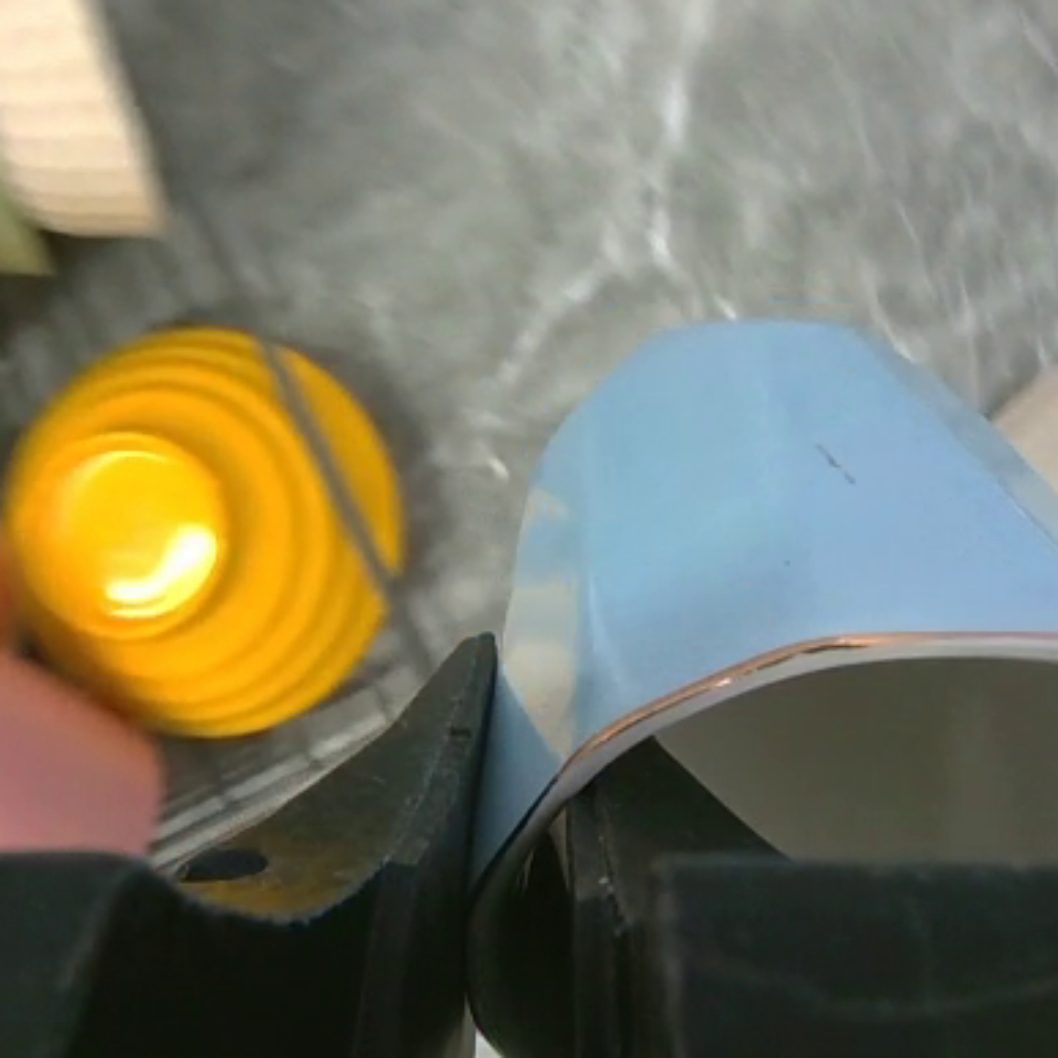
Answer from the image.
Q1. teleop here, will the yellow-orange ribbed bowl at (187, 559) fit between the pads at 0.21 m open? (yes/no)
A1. yes

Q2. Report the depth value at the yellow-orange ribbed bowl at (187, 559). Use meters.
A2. 0.288 m

